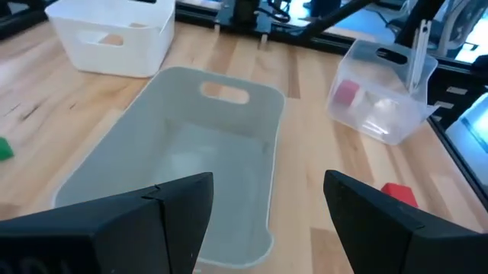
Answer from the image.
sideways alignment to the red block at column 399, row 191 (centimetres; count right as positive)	+16.9
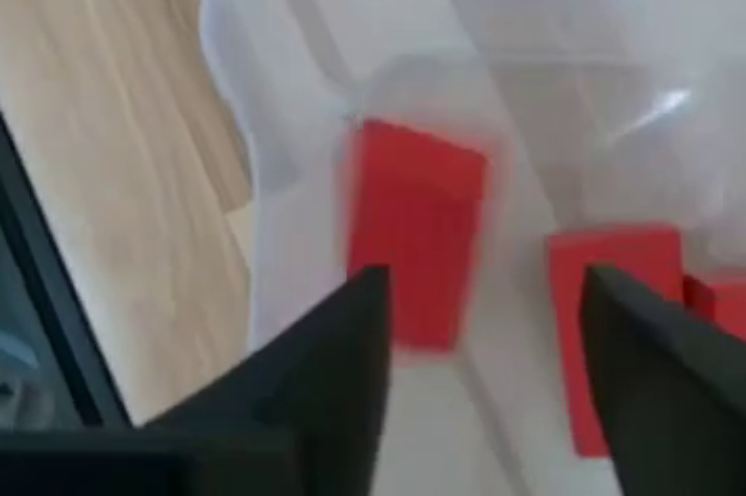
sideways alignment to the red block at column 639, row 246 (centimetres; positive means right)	+3.8
